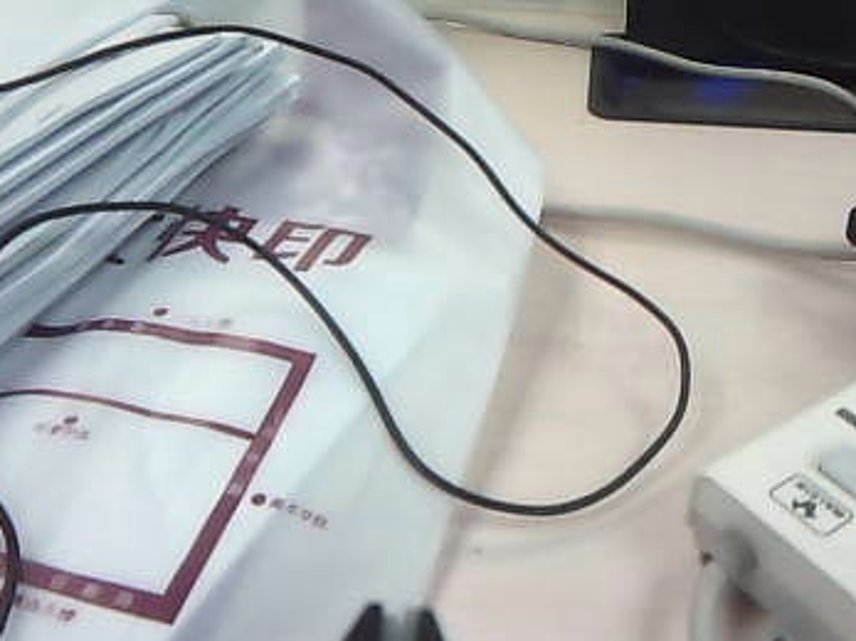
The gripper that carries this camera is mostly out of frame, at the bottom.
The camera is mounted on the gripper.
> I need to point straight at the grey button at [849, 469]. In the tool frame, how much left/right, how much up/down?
96 millimeters to the right, 127 millimeters down
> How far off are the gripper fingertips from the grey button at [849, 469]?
Approx. 222 millimeters
